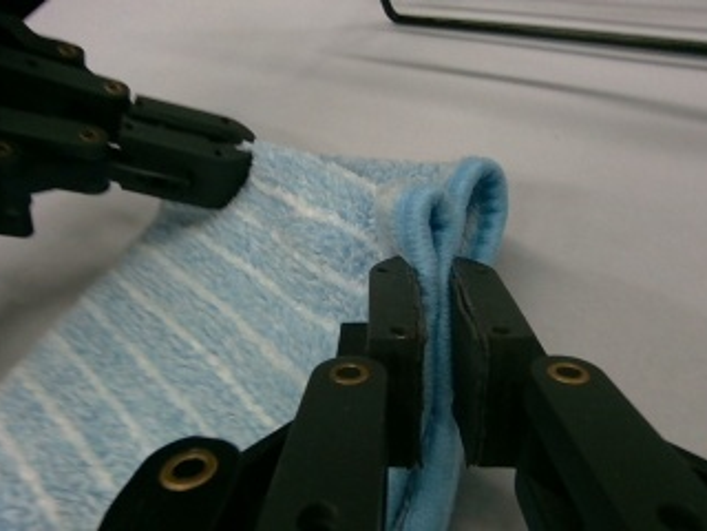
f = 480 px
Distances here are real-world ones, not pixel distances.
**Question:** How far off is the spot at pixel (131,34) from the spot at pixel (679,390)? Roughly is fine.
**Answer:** 39cm.

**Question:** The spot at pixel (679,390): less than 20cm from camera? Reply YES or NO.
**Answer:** YES.

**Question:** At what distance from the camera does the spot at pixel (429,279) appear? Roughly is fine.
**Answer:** 10cm.

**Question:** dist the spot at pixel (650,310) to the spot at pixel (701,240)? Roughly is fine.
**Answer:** 3cm.

